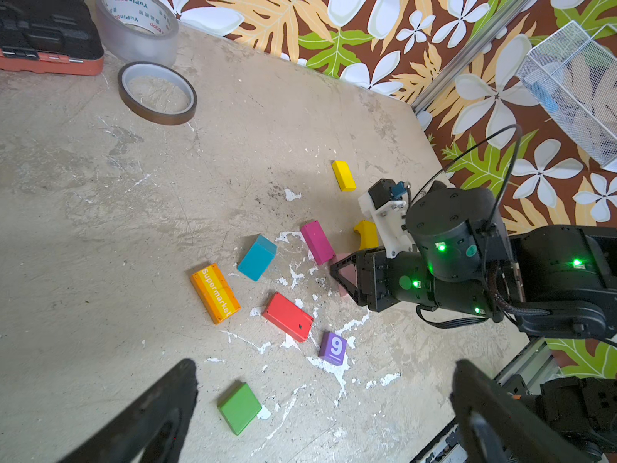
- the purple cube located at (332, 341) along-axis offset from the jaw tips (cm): 17.7
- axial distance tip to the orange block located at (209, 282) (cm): 17.1
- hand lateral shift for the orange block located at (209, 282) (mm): left: 124
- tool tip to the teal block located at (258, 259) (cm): 24.5
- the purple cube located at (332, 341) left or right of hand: right
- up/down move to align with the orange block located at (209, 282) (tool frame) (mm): down: 90
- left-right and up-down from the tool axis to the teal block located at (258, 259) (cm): left: 8.0 / down: 9.0
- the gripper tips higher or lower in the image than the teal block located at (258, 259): lower
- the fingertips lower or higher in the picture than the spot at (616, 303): lower
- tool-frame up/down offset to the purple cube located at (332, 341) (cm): down: 18.4
